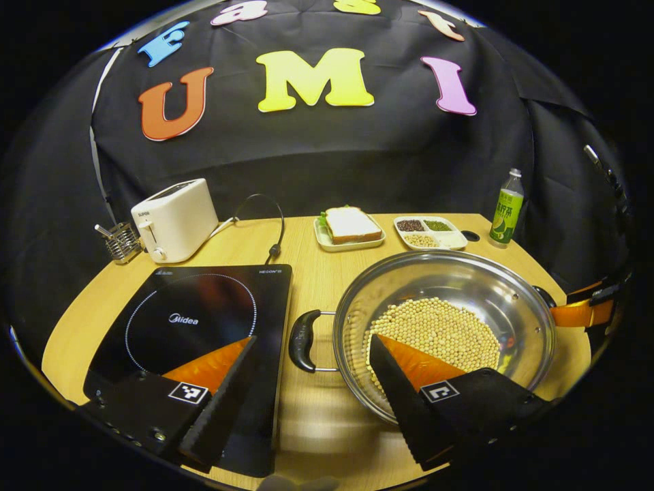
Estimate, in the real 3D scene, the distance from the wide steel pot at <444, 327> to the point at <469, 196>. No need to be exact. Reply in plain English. Going straight from the wide steel pot at <444, 327> to the point at <469, 196> covers 65 cm.
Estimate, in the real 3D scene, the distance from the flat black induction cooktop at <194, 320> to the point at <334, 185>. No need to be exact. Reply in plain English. Going straight from the flat black induction cooktop at <194, 320> to the point at <334, 185> covers 57 cm.
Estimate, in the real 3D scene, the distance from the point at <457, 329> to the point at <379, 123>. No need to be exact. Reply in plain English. Going straight from the point at <457, 329> to the point at <379, 123> covers 63 cm.
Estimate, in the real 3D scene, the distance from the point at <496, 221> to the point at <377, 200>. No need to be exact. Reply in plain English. Going straight from the point at <496, 221> to the point at <377, 200> covers 39 cm.
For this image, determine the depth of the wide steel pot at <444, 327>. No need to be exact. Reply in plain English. Seen from the camera, the wide steel pot at <444, 327> lies at a depth of 23 cm.
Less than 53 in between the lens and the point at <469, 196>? yes
